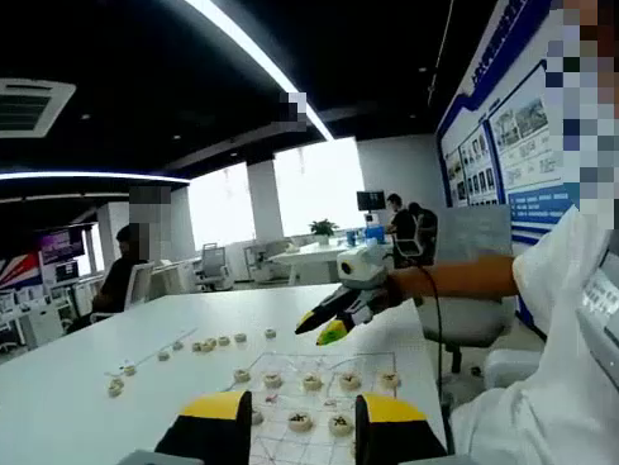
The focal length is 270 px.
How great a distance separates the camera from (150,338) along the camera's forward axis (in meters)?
0.597

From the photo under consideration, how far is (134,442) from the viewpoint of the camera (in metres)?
0.202

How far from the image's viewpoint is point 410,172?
15.172ft

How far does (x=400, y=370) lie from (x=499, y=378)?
256mm

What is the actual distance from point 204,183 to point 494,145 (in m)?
5.490

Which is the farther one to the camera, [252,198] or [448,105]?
[252,198]

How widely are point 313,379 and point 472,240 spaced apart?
4.232 feet

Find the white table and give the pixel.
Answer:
(61, 427)

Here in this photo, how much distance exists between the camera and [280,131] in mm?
4390

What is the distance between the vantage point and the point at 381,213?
4.725m

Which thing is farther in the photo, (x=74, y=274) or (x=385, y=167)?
(x=385, y=167)

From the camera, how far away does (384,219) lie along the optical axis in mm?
4712

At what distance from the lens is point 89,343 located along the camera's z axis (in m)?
0.565

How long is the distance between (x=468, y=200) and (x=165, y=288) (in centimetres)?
469.8

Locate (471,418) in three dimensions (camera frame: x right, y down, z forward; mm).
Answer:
(256, 268, 278)

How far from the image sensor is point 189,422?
0.215ft

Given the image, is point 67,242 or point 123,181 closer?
point 67,242

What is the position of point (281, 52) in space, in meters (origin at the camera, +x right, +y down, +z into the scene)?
(-0.263, -1.963, 2.409)

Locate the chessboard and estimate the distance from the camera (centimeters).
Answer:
[367,371], 35.6 centimeters
